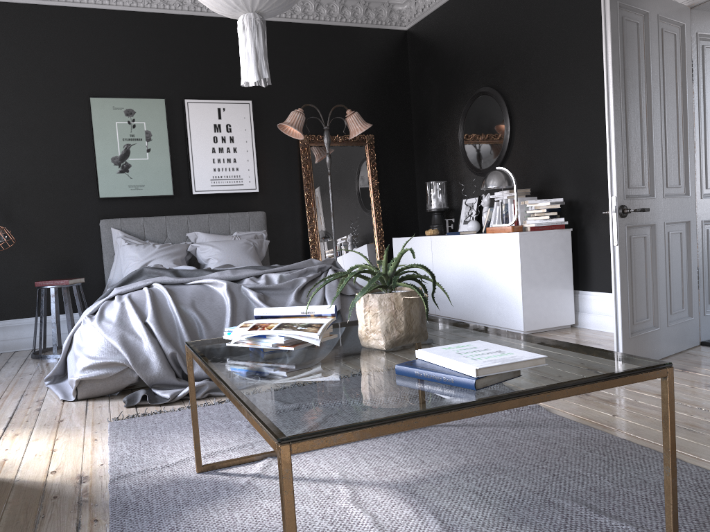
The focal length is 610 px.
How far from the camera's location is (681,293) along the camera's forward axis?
4262 mm

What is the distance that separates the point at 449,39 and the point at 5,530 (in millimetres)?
6472

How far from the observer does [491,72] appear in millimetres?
6358

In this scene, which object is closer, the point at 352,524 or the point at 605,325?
the point at 352,524

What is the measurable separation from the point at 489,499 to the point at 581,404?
1.27 m

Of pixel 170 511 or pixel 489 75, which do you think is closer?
pixel 170 511

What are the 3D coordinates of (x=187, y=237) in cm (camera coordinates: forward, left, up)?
(679, 185, 45)

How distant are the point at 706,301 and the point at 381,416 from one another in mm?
4071

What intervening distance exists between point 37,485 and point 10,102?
4.99 metres

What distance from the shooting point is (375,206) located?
770 centimetres

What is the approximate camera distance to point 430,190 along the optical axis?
23.4 ft

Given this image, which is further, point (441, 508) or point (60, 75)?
point (60, 75)

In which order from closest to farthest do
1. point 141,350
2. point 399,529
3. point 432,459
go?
point 399,529
point 432,459
point 141,350

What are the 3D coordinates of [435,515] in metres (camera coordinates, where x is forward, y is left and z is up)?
(2.06, -0.27, -0.80)

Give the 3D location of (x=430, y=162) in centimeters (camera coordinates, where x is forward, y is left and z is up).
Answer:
(764, -94, 144)

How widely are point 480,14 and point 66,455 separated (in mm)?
5706

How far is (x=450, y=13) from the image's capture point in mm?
6950

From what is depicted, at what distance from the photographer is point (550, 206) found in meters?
5.28

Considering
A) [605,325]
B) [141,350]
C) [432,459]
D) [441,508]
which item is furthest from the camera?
[605,325]

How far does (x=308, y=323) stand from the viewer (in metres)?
2.18

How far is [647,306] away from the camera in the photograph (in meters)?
3.97

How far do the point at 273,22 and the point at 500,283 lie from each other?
165 inches

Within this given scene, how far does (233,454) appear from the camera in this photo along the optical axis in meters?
2.79
